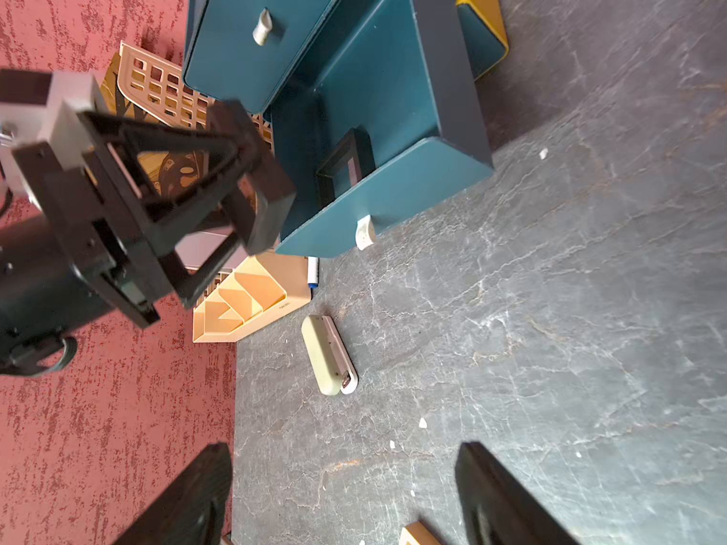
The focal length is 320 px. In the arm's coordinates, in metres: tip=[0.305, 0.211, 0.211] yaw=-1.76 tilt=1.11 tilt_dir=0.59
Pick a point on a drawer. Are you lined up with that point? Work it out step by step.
Drawer: at (230, 68)
Going straight down, the gripper lands at: (590, 410)
Offset right in the image ≈ -0.161 m
Offset up in the image ≈ 0.259 m
Image right, in the arm's axes = (cos(yaw), sin(yaw)) = (cos(-1.76), sin(-1.76)) = (-0.188, -0.982)
Image up, in the arm's axes = (-sin(yaw), cos(yaw)) = (0.982, -0.188)
Move = offset right × image right + offset up × image up = -0.161 × (-0.188, -0.982) + 0.259 × (0.982, -0.188) = (0.285, 0.109) m
New position = tip + move = (0.305, 0.211) + (0.285, 0.109) = (0.590, 0.320) m
Length of the move = √(0.285² + 0.109²) = 0.305 m
Lined up (within 0.02 m)? 0.305 ≥ 0.02, so no
